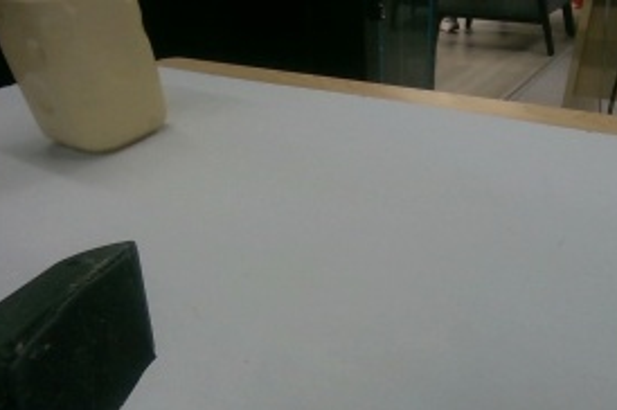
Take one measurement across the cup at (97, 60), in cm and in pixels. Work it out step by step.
Physical size ≈ 10.2 cm
Endpoints: (18, 84), (150, 45)
Size in pixels = √((150 − 18)² + (84 − 45)²) = 138 px
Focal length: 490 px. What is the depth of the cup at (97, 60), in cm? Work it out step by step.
Distance from the camera = focal length × physical size ÷ size in pixels = 490 × 10.2 ÷ 138 = 36.2 cm
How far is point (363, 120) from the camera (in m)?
0.418
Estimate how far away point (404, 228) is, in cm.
27.8
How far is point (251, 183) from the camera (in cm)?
33.4
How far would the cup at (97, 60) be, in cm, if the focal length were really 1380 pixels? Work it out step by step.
Distance from the camera = focal length × physical size ÷ size in pixels = 1380 × 10.2 ÷ 138 = 102.0 cm
